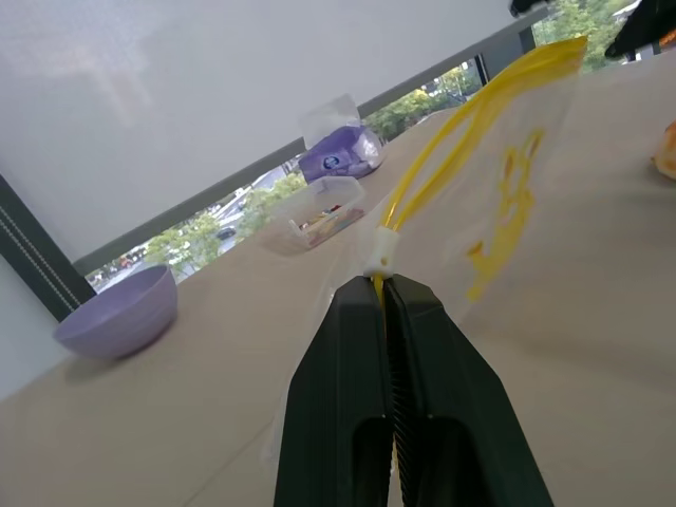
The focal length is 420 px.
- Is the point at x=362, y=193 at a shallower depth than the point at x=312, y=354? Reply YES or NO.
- NO
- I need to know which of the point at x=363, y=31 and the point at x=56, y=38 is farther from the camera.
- the point at x=363, y=31
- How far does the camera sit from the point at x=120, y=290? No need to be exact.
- 45 centimetres
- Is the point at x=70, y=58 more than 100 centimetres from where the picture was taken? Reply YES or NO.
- NO
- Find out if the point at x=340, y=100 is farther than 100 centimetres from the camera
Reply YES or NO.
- NO
